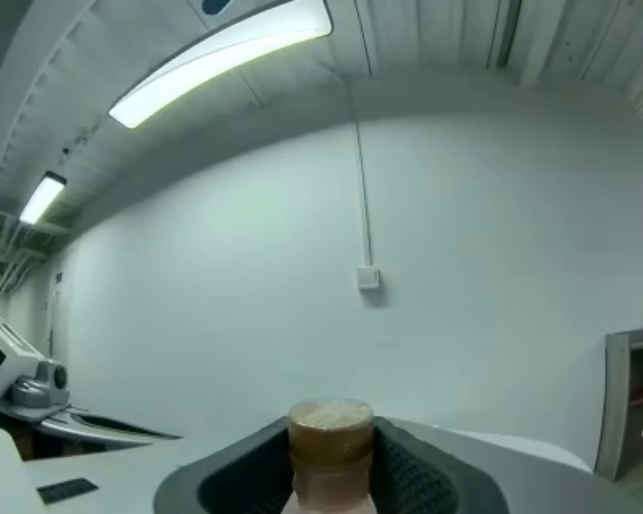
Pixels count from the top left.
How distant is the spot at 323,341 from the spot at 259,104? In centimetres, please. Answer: 167.1
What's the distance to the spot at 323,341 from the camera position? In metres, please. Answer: 0.972
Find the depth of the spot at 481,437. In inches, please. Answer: 21.7
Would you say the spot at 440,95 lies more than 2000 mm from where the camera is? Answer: No
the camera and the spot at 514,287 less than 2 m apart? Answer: Yes
